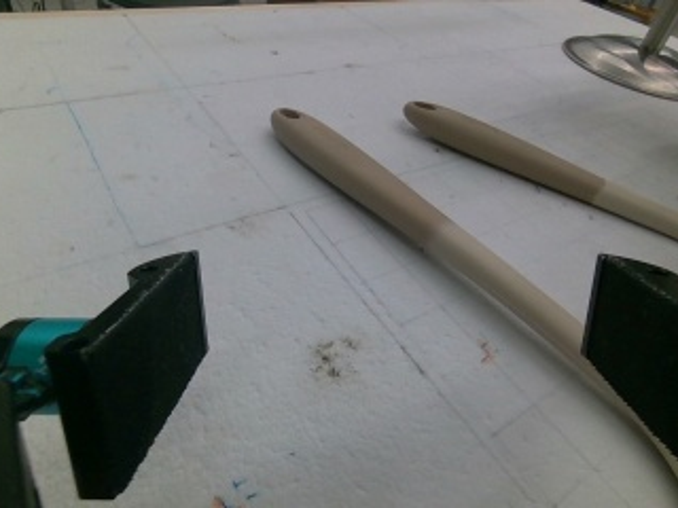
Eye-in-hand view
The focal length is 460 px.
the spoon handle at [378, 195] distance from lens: 20 centimeters
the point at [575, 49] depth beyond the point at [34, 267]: 27 centimeters
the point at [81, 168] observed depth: 21 centimeters
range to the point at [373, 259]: 19 centimeters
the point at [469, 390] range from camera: 15 centimeters
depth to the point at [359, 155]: 21 centimeters
